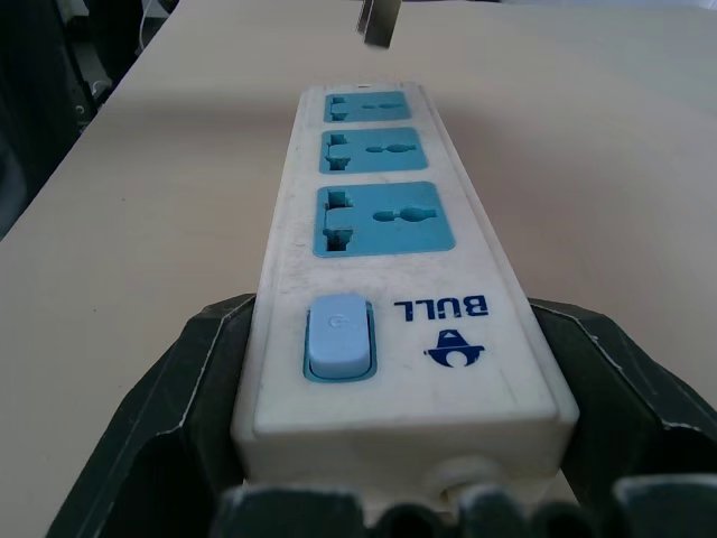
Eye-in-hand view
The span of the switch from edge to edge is 0.010 m.
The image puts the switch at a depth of 0.074 m.
